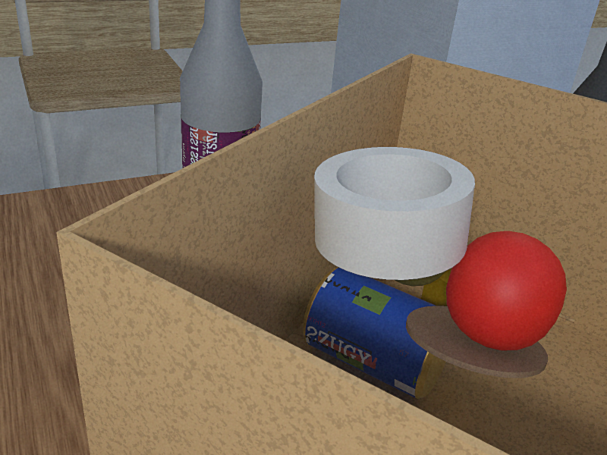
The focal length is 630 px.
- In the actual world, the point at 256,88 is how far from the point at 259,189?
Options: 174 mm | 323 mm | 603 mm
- 174 mm
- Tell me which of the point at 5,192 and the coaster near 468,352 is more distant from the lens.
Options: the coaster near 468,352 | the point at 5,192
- the point at 5,192
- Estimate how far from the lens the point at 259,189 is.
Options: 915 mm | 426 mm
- 426 mm
